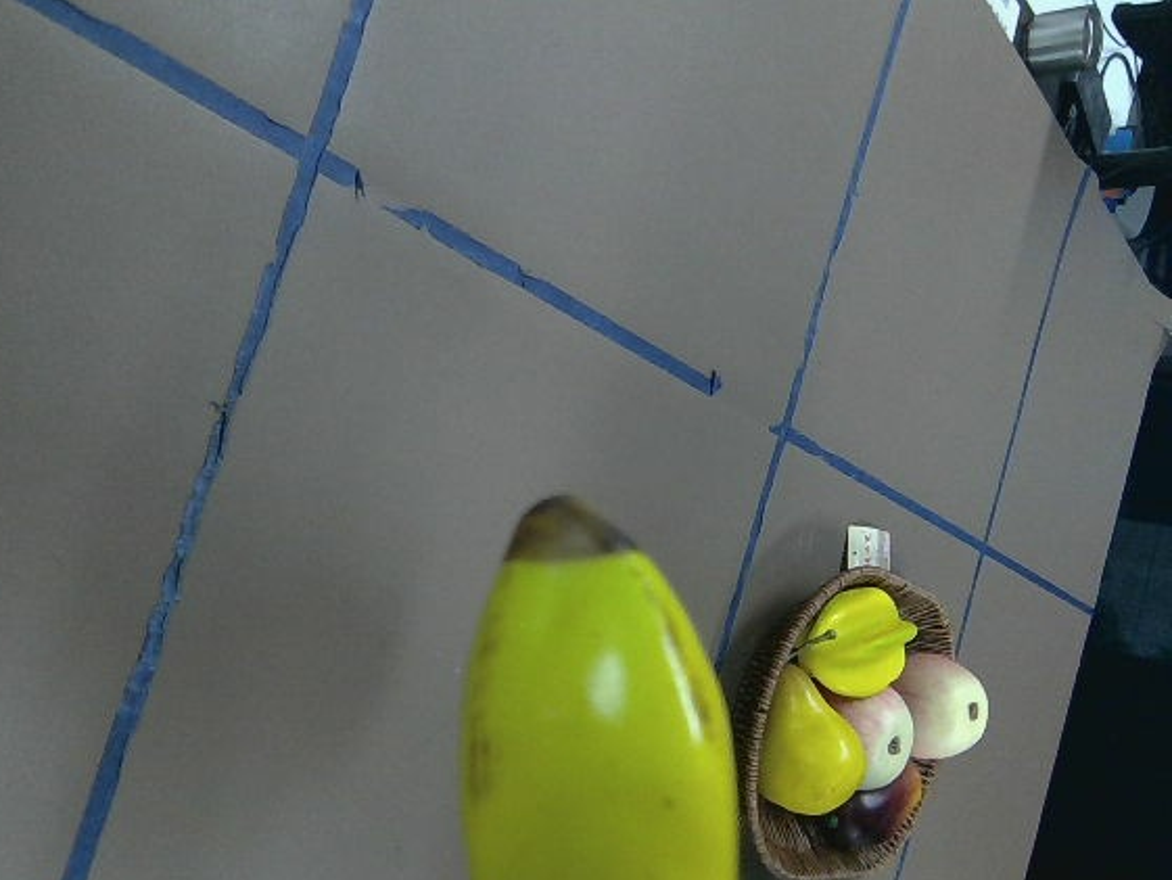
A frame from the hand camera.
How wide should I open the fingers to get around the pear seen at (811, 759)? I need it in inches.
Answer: 2.5
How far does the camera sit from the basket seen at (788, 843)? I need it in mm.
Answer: 695
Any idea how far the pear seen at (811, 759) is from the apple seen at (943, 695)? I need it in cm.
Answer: 20.0
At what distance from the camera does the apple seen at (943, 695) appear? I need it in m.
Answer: 0.755
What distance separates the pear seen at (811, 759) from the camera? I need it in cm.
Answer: 61.8
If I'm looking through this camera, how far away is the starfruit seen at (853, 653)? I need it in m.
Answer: 0.655
